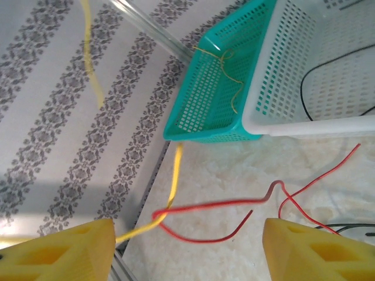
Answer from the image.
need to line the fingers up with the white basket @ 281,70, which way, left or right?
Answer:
right
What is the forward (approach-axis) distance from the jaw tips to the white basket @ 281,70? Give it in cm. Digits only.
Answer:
36.0
